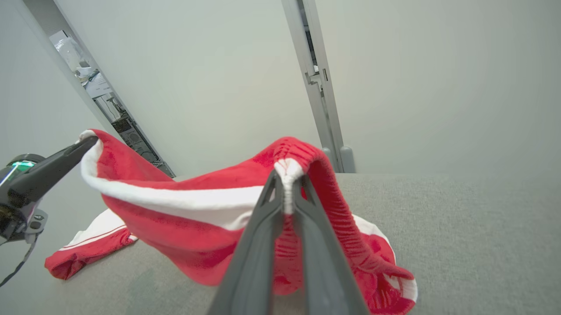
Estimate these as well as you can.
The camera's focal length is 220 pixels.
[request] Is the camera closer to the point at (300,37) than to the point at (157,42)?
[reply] yep
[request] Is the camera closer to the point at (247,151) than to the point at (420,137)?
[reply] nope
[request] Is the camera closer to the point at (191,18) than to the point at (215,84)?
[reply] yep
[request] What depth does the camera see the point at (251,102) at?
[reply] 755 mm
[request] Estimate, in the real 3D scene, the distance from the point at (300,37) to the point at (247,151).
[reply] 472 mm
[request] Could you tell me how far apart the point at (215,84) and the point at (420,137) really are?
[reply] 675 mm
